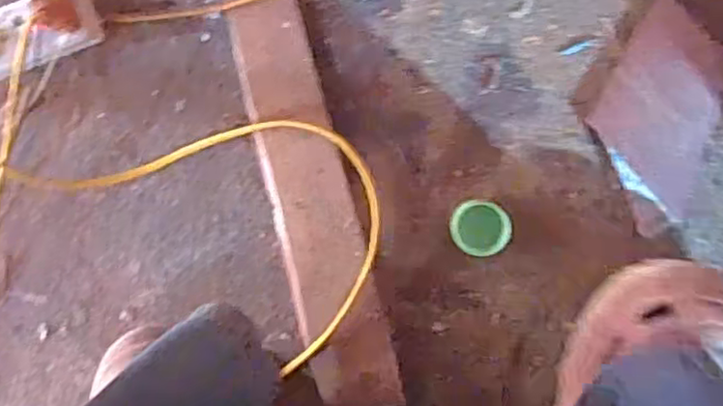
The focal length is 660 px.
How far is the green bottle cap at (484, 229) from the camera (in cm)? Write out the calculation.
Opposite edges: (448, 229), (513, 229)
Physical span ≈ 5.1 cm
Apparent span = 513 - 448 = 65 px
Depth = focal length · physical span / apparent span = 660 · 5.1 / 65 = 51.8 cm
